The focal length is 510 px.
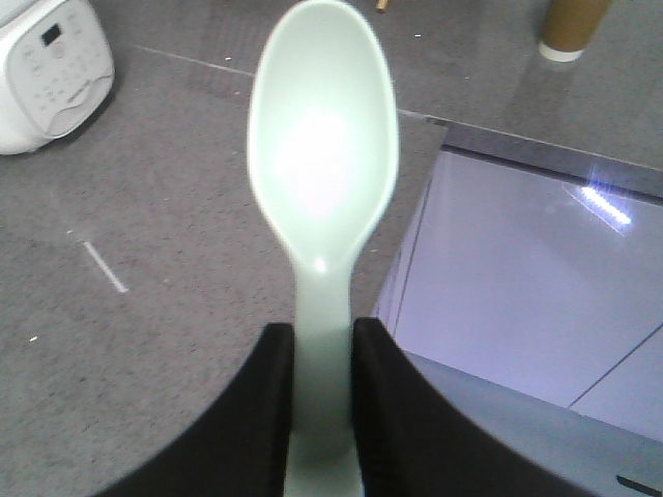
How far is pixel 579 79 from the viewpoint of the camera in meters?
0.705

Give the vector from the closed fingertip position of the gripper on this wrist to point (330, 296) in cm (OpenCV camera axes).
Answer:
(0.2, -1.4, 0.0)

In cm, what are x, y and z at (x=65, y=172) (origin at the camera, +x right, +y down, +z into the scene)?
(-31.2, -6.8, 63.4)

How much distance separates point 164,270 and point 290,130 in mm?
429

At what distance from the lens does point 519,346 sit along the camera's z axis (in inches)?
40.60

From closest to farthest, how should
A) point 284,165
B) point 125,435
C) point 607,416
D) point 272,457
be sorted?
point 272,457 < point 284,165 < point 125,435 < point 607,416

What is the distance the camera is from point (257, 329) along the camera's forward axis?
0.493 m

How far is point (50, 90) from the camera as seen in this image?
59.6 centimetres

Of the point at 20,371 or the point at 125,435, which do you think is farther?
the point at 20,371

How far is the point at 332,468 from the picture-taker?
0.368ft

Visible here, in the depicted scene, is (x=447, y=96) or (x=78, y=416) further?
(x=447, y=96)

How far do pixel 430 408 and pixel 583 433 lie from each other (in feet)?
4.450

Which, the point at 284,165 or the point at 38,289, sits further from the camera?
the point at 38,289

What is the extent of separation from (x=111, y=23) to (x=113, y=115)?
0.766 feet

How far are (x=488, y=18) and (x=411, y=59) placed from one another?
16.7 cm

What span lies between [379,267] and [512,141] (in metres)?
0.265

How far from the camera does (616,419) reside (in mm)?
1093

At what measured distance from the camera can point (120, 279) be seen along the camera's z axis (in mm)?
535

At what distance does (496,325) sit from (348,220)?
95.3 centimetres

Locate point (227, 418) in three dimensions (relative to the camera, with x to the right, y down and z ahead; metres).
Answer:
(-0.014, 0.029, 0.078)

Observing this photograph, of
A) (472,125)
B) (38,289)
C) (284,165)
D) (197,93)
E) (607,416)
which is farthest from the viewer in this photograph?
(607,416)

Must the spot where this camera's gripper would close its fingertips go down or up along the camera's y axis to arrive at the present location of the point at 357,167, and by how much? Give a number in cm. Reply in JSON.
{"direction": "up", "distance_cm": 4.7}

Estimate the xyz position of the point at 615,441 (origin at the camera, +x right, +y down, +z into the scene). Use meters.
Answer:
(0.687, 0.498, 1.199)

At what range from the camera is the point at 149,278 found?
0.534 m

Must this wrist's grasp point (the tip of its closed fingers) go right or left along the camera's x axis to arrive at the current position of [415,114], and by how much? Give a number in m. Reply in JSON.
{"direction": "right", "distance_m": 0.124}

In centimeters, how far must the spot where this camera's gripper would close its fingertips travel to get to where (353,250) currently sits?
2.7

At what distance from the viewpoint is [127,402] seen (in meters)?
0.457
